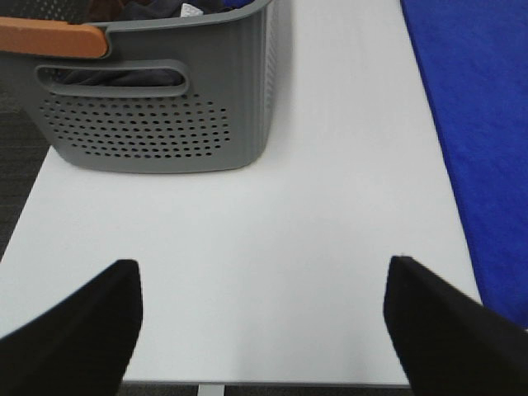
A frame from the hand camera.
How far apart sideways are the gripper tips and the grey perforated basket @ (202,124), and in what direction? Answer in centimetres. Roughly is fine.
Left: 5 cm
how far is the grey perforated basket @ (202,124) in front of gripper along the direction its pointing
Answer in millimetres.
260 mm
